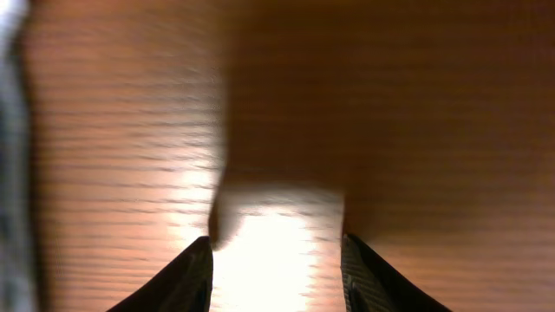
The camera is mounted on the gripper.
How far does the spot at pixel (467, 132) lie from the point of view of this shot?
The estimated depth of the spot at pixel (467, 132) from the camera is 8.1 centimetres.
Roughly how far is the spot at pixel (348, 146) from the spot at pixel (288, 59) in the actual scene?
The distance from the spot at pixel (348, 146) to the spot at pixel (288, 59) is 3.1 centimetres.
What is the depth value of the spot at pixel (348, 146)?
Along the camera's viewing axis, the spot at pixel (348, 146) is 8.4 centimetres out.
